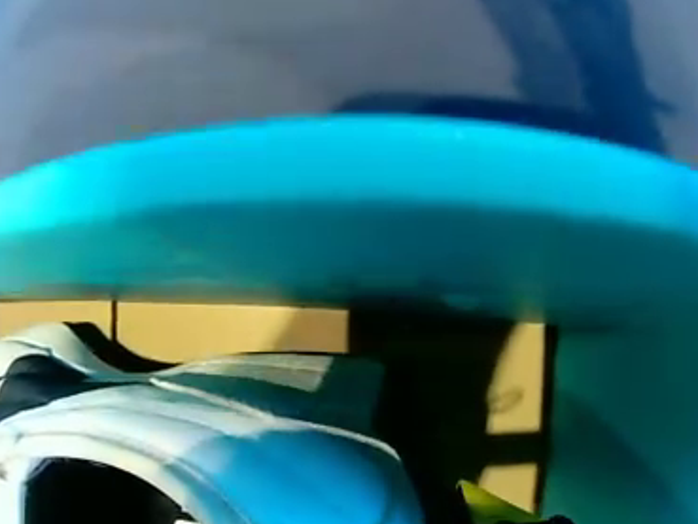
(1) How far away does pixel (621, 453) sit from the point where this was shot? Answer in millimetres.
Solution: 85 millimetres.
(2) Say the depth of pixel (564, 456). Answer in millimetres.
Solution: 125 millimetres.
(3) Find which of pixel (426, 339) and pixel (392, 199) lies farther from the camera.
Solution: Pixel (426, 339).
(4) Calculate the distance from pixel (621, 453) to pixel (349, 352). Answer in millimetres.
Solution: 112 millimetres.
